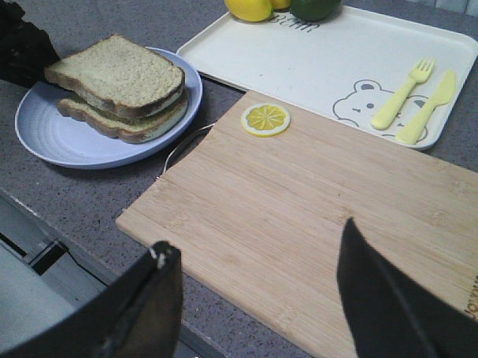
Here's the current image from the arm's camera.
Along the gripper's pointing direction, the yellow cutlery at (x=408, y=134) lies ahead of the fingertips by 0.335 m.
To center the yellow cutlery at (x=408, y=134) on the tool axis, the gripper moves 0.177 m right and 0.059 m down.
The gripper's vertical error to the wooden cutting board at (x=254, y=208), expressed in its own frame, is 0.107 m down.
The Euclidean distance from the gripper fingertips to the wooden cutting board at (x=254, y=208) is 0.263 m.
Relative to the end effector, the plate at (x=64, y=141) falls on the left.
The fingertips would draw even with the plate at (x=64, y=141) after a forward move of 0.351 m.
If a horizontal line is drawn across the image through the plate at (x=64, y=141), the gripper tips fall below it.
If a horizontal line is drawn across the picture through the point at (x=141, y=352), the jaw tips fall above it.
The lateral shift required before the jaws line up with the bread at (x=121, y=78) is 0.158 m left.
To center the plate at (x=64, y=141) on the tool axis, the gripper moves 0.230 m left and 0.074 m down.
